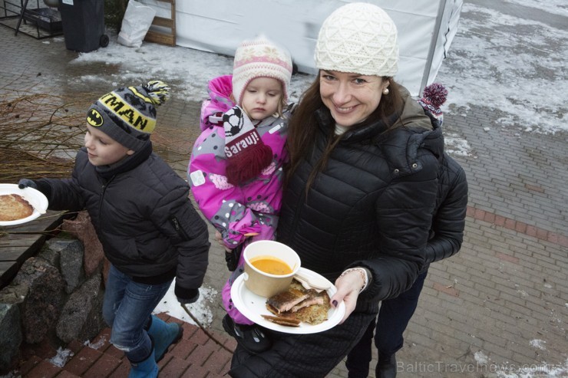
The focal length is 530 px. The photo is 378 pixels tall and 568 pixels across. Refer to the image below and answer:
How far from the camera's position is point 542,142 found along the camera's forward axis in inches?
356

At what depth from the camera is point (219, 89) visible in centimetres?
265

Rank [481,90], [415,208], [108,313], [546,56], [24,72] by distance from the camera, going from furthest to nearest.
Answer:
[546,56] → [481,90] → [24,72] → [108,313] → [415,208]

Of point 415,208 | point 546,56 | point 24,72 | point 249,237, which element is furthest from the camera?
point 546,56

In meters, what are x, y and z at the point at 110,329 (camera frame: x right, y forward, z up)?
(-1.30, 3.95, -1.05)

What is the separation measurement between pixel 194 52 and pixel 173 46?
1.59 feet

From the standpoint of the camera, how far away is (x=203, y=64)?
10250 millimetres

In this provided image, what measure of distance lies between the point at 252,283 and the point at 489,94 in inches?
385

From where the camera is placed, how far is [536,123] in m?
9.73

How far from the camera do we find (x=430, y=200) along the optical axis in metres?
2.08

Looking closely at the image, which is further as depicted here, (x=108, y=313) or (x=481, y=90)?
(x=481, y=90)

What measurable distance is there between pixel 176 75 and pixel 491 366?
729 centimetres

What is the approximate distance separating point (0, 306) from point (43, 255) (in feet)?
1.51

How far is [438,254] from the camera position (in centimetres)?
301

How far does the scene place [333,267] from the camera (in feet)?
7.69

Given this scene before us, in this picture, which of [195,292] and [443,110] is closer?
[195,292]

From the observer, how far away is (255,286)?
212 cm

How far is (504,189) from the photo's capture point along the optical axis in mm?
7348

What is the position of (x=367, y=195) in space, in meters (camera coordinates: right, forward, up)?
(0.33, 2.10, -0.02)

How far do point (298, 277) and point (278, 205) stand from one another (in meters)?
0.42

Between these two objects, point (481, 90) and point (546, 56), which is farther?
point (546, 56)

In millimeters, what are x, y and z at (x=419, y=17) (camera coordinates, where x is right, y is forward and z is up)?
(2373, 9234, 3011)

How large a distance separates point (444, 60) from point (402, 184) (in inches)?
435
